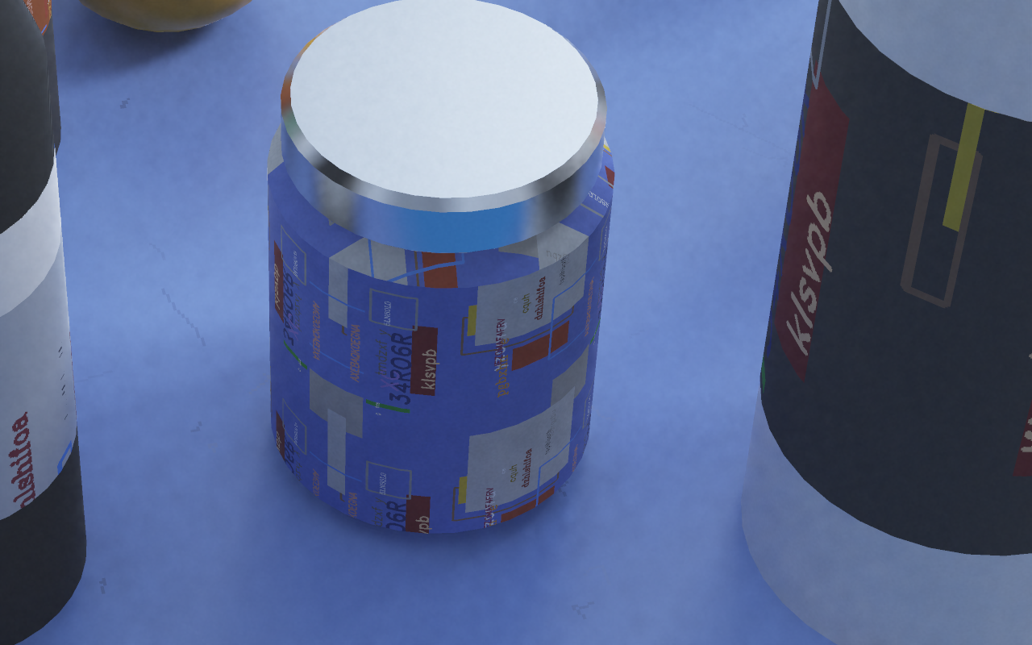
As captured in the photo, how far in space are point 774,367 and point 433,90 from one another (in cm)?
9.1

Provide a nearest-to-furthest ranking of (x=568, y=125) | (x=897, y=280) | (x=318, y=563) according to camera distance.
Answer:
1. (x=897, y=280)
2. (x=568, y=125)
3. (x=318, y=563)

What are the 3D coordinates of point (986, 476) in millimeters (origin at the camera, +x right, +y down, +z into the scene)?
(93, 31, 580)

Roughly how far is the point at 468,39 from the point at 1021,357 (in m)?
0.135

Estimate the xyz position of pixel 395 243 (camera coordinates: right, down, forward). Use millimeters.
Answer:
(-24, -16, 583)

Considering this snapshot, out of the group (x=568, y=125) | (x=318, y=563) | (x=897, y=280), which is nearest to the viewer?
(x=897, y=280)

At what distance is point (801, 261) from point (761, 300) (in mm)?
122

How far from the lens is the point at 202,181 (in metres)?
0.723

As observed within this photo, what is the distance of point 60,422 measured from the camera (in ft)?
1.942

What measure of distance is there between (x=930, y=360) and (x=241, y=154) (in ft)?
0.754

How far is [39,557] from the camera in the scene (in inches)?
23.91

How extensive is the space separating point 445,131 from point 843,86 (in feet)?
0.288

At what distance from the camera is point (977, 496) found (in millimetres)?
584

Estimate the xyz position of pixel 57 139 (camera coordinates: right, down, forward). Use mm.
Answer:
(-114, -45, 727)

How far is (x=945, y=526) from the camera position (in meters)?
0.592

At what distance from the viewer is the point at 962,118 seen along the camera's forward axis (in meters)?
0.522

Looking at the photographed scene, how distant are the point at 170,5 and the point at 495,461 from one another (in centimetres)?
17.5

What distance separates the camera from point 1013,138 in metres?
0.520

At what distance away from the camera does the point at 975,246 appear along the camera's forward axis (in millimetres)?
539

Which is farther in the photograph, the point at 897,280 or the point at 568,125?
the point at 568,125

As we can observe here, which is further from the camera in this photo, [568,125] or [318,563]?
[318,563]

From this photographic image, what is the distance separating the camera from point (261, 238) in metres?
0.710
